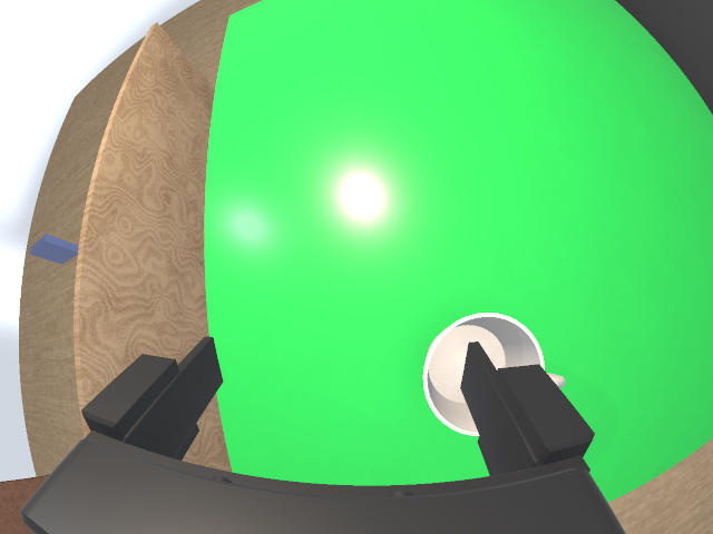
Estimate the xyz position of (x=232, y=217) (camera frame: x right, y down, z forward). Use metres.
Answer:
(-0.174, -0.069, 0.412)

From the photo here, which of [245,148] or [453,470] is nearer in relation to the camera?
[453,470]

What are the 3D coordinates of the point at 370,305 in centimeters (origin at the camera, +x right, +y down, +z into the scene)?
(1.5, 4.2, 34.0)

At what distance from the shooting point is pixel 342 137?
401mm

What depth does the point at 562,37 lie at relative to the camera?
36.6 cm

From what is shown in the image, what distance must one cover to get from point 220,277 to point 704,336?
670 millimetres

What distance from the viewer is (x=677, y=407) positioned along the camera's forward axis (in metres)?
0.21

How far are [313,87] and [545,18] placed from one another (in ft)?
1.53

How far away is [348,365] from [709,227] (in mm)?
556

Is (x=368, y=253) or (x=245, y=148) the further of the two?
(x=245, y=148)

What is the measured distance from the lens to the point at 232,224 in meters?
0.41

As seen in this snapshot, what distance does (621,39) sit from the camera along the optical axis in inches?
13.32

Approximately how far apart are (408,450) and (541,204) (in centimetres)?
31.6

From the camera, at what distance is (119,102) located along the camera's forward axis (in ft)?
1.46

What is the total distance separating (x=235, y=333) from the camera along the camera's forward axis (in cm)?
37.0

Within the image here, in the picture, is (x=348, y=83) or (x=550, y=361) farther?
(x=348, y=83)

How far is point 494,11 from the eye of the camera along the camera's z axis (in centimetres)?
40.9
